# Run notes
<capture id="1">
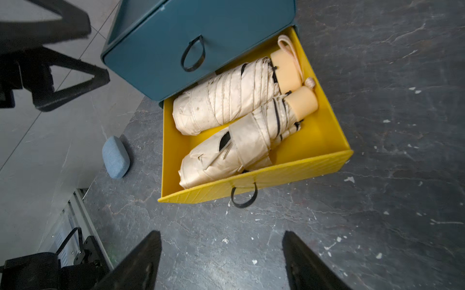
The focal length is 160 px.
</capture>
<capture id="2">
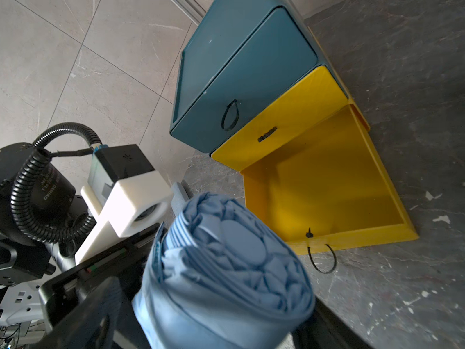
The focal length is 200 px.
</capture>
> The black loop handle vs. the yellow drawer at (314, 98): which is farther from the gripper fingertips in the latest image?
yellow drawer
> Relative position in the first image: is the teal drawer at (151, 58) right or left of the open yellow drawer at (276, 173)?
left
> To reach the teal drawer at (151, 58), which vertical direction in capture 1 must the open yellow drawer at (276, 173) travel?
up
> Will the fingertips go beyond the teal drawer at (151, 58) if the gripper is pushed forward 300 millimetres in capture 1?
Yes
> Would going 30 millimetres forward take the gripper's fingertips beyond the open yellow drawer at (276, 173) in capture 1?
No
